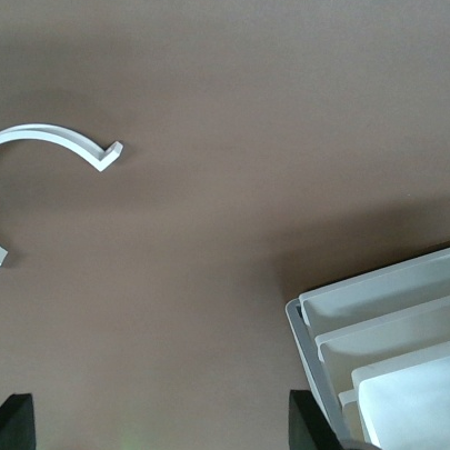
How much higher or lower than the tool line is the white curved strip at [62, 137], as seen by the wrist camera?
5.2 inches up
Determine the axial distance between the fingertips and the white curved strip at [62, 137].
9.0 inches
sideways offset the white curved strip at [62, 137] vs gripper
4.1 inches to the left
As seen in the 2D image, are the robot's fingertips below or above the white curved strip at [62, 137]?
below
